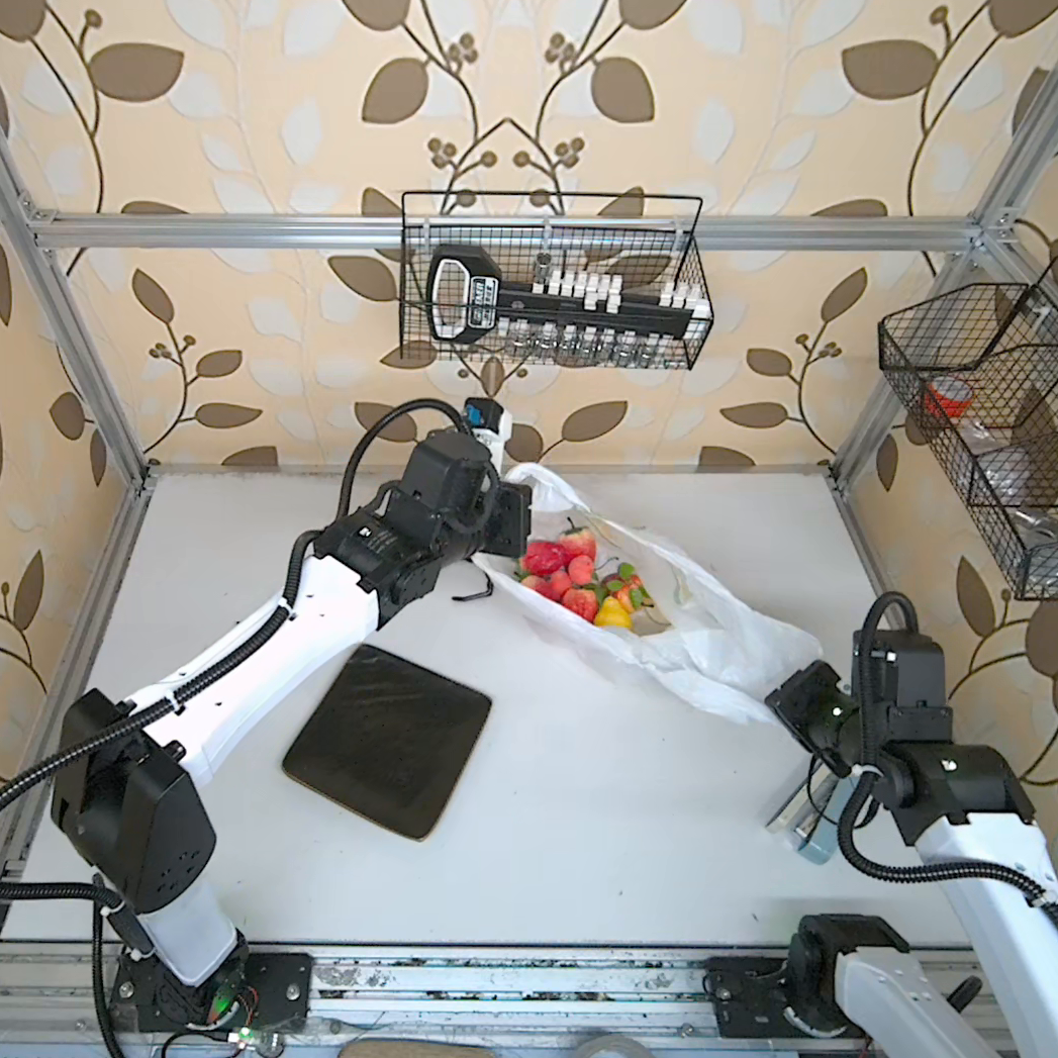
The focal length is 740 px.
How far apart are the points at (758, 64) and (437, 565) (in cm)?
67.2
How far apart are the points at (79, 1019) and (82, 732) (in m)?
0.479
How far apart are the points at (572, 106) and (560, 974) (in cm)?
94.4
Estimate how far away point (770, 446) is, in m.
1.231
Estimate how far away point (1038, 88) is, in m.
0.824
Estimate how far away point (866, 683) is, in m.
0.607
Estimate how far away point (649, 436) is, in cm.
121.6
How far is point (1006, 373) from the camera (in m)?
0.866
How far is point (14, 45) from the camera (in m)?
0.803
